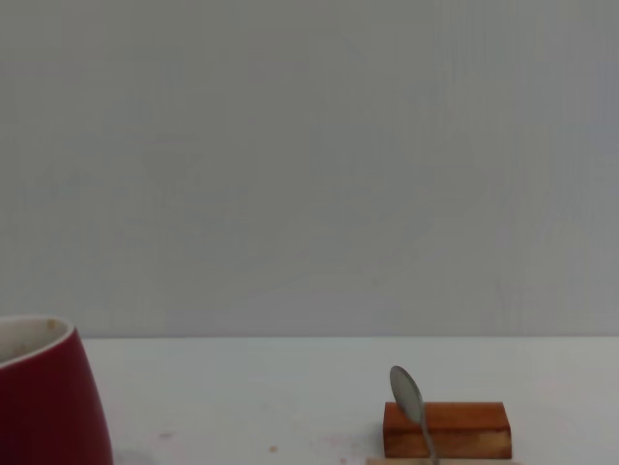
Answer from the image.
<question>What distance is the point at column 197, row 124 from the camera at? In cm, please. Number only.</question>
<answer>43.8</answer>
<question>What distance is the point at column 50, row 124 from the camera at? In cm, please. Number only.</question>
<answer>45.7</answer>
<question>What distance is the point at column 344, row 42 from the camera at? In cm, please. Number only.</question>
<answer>40.5</answer>
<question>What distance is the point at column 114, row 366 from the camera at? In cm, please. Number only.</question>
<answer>43.9</answer>
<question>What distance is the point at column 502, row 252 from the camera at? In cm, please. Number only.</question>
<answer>42.9</answer>
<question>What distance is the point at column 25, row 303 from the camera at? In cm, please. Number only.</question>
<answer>52.0</answer>
